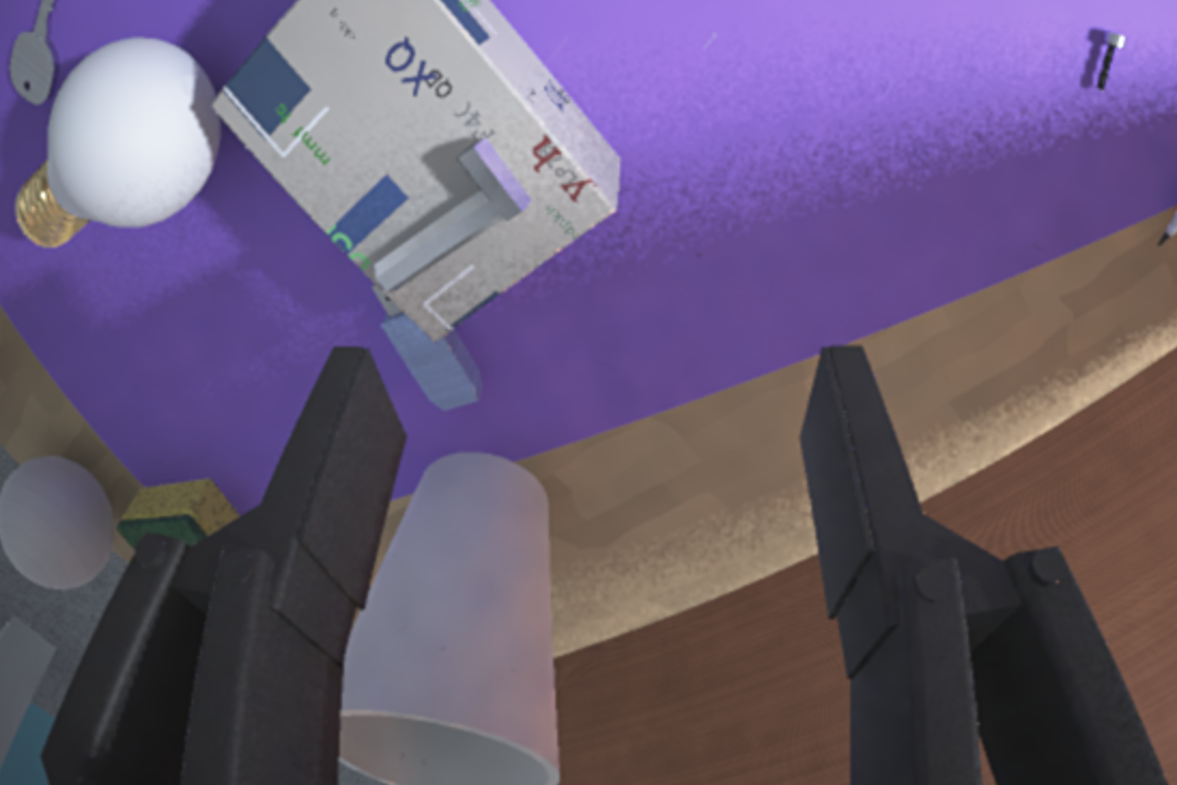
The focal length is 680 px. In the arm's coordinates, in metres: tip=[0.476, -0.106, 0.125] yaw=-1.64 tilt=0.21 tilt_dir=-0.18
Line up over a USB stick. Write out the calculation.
USB stick: pixel (433, 362)
Going straight down, the gripper lands at: (613, 175)
Offset right in the image ≈ -0.060 m
Offset up in the image ≈ -0.057 m
Image right, in the arm's axes = (cos(yaw), sin(yaw)) = (cos(-1.64), sin(-1.64)) = (-0.069, -0.998)
Image up, in the arm's axes = (-sin(yaw), cos(yaw)) = (0.998, -0.069)
Move = offset right · image right + offset up · image up = -0.060 · (-0.069, -0.998) + (-0.057) · (0.998, -0.069) = (-0.053, 0.064) m
New position = tip + move = (0.476, -0.106) + (-0.053, 0.064) = (0.423, -0.042) m
Distance to move = √((-0.053)² + 0.064²) = 0.083 m
Lined up before moving (within 0.02 m)? 0.083 ≥ 0.02, so no
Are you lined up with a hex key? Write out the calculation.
Hex key: pixel (459, 220)
Going straight down, the gripper lands at: (613, 175)
Offset right in the image ≈ -0.034 m
Offset up in the image ≈ 0.008 m, ignoring height (the point only appears below the landing spot because of the viewpoint)
Image right, in the arm's axes = (cos(yaw), sin(yaw)) = (cos(-1.64), sin(-1.64)) = (-0.069, -0.998)
Image up, in the arm's axes = (-sin(yaw), cos(yaw)) = (0.998, -0.069)
Move = offset right · image right + offset up · image up = -0.034 · (-0.069, -0.998) + 0.008 · (0.998, -0.069) = (0.010, 0.033) m
New position = tip + move = (0.476, -0.106) + (0.010, 0.033) = (0.486, -0.073) m
Distance to move = √(0.010² + 0.033²) = 0.034 m
Lined up (within 0.02 m)? 0.034 ≥ 0.02, so no
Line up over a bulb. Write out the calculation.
Bulb: pixel (123, 143)
Going straight down, the gripper lands at: (613, 175)
Offset right in the image ≈ -0.122 m
Offset up in the image ≈ 0.035 m
Image right, in the arm's axes = (cos(yaw), sin(yaw)) = (cos(-1.64), sin(-1.64)) = (-0.069, -0.998)
Image up, in the arm's axes = (-sin(yaw), cos(yaw)) = (0.998, -0.069)
Move = offset right · image right + offset up · image up = -0.122 · (-0.069, -0.998) + 0.035 · (0.998, -0.069) = (0.043, 0.119) m
New position = tip + move = (0.476, -0.106) + (0.043, 0.119) = (0.519, 0.013) m
Distance to move = √(0.043² + 0.119²) = 0.127 m
Lined up before moving (within 0.02 m)? 0.127 ≥ 0.02, so no
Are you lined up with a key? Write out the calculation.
Key: pixel (37, 56)
Going straight down, the gripper lands at: (613, 175)
Offset right in the image ≈ -0.202 m
Offset up in the image ≈ 0.061 m
Image right, in the arm's axes = (cos(yaw), sin(yaw)) = (cos(-1.64), sin(-1.64)) = (-0.069, -0.998)
Image up, in the arm's axes = (-sin(yaw), cos(yaw)) = (0.998, -0.069)
Move = offset right · image right + offset up · image up = -0.202 · (-0.069, -0.998) + 0.061 · (0.998, -0.069) = (0.075, 0.197) m
New position = tip + move = (0.476, -0.106) + (0.075, 0.197) = (0.551, 0.091) m
Distance to move = √(0.075² + 0.197²) = 0.211 m
Lined up (within 0.02 m)? 0.211 ≥ 0.02, so no
